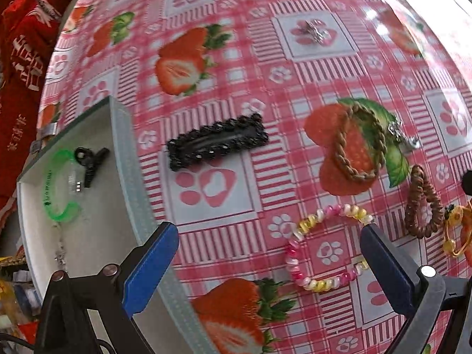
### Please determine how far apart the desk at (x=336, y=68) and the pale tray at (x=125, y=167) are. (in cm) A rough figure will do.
20 cm.

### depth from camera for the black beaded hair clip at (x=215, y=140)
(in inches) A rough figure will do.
6 in.

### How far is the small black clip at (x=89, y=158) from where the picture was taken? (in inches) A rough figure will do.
6 in.

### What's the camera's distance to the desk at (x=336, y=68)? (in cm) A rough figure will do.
18 cm.

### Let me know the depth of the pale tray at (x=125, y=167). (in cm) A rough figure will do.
14 cm.

